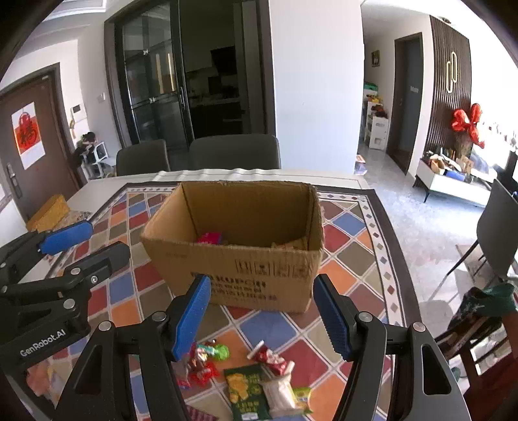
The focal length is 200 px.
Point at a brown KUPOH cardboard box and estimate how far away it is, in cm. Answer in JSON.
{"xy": [254, 215], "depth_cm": 35.0}
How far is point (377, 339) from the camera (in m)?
0.057
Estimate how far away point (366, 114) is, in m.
2.884
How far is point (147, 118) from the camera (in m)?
1.467
